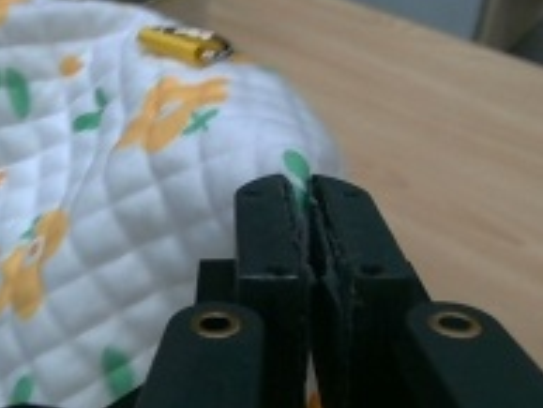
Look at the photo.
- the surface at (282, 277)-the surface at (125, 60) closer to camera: The surface at (282, 277)
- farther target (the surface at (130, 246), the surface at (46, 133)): The surface at (46, 133)
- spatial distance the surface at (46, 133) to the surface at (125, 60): 3.0 cm
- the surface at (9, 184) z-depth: 16.7 cm
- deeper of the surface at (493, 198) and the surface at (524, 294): The surface at (493, 198)
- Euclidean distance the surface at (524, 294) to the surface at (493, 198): 7.0 cm
